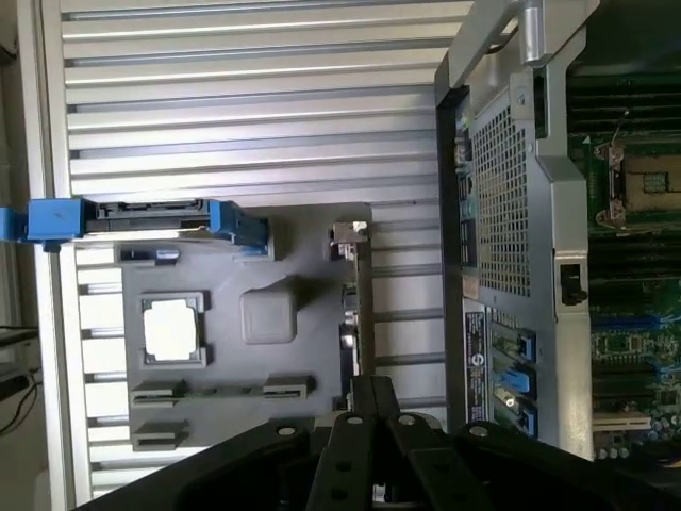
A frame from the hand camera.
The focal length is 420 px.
Taking depth into account, the gpu at [356, 310] and the surface at [461, 134] are 16.6 centimetres apart.
Checking the tray at [266, 318] against the gpu at [356, 310], the one with less depth is the tray.
The surface at [168, 112] has a depth from the camera of 36.9 centimetres.
